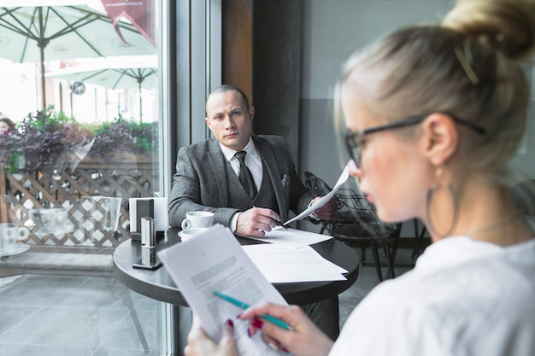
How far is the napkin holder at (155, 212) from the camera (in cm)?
151.0
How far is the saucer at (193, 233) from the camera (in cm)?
135.4
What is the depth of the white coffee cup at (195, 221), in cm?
147.7
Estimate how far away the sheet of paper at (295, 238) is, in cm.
150.7
